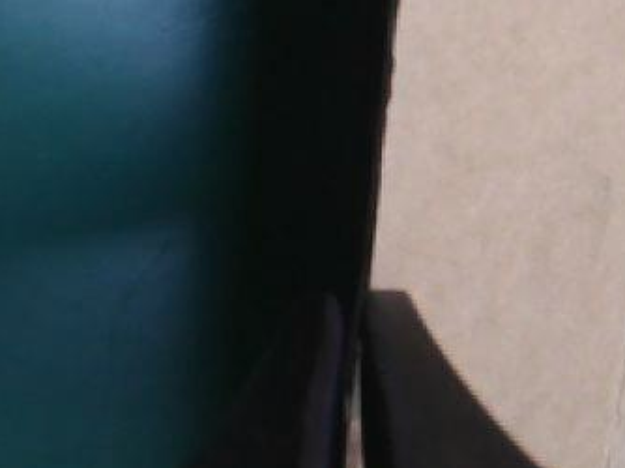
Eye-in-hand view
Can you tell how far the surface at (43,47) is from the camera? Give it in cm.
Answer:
Estimated at 14.8 cm.
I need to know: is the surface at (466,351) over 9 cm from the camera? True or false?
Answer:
True.
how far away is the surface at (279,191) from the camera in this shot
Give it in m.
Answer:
Maybe 0.172 m.
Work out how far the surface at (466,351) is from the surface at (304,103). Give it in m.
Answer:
roughly 0.054 m
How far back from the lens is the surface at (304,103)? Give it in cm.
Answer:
It's 16.7 cm away.
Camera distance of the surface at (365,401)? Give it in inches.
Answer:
I'd say 4.2 in.
